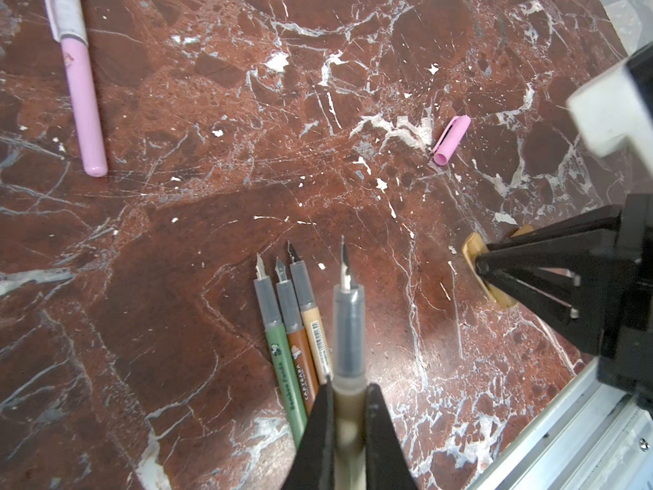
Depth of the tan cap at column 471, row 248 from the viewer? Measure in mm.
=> 199 mm.
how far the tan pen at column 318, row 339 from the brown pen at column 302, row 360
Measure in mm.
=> 15 mm.
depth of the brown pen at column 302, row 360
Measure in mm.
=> 174 mm.
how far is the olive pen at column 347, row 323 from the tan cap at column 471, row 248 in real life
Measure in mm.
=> 158 mm.
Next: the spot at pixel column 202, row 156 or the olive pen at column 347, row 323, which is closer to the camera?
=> The olive pen at column 347, row 323.
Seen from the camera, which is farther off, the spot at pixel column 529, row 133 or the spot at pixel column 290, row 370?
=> The spot at pixel column 529, row 133.
